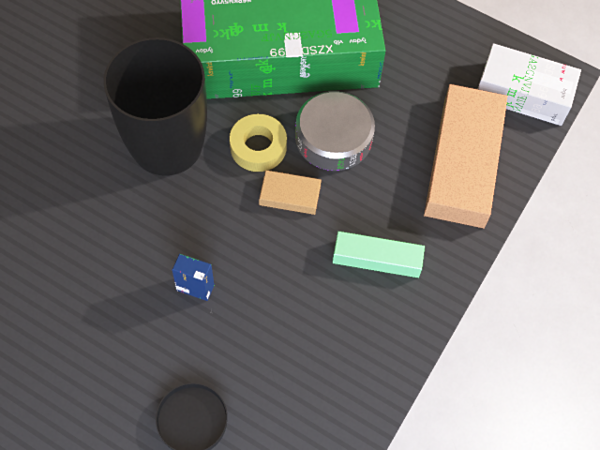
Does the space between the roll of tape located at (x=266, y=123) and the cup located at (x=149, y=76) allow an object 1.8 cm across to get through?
Yep.
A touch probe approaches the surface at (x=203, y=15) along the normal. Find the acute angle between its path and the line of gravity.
~0°.
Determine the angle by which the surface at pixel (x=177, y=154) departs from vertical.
~5°.
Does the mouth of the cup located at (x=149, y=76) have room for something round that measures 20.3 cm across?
Nope.
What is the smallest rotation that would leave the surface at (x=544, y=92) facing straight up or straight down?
~0°.
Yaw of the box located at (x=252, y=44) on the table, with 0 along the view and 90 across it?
~81°.
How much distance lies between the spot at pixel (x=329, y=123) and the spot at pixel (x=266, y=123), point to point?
~7.0 cm.
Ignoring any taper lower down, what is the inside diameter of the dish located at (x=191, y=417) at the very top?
~6.5 cm.
